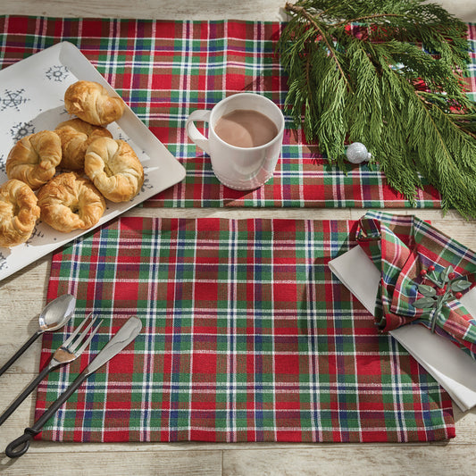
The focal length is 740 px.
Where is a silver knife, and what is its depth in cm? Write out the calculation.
Location: (91, 368)
Endpoints: (7, 455), (139, 320)
Apparent size = √((139 - 7)² + (455 - 320)²) = 189 px
True size ≈ 22.4 cm
Distance = focal length × true size / apparent size = 740 × 22.4 / 189 = 87.7 cm
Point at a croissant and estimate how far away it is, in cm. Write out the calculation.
Location: (70, 203)
Endpoints: (37, 196), (104, 209)
Apparent size = √((104 - 37)² + (209 - 196)²) = 68 px
True size ≈ 8.2 cm
Distance = focal length × true size / apparent size = 740 × 8.2 / 68 = 89.2 cm
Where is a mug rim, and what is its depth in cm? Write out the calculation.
Location: (254, 96)
Endpoints: (210, 114), (283, 127)
Apparent size = √((283 - 210)² + (127 - 114)²) = 74 px
True size ≈ 8.5 cm
Distance = focal length × true size / apparent size = 740 × 8.5 / 74 = 85.0 cm
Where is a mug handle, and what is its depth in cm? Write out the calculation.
Location: (195, 130)
Endpoints: (196, 110), (206, 153)
Apparent size = √((206 - 196)² + (153 - 110)²) = 44 px
True size ≈ 5.3 cm
Distance = focal length × true size / apparent size = 740 × 5.3 / 44 = 89.1 cm
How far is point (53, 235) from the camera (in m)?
0.908
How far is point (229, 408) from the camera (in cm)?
86.9
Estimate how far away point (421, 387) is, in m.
0.879
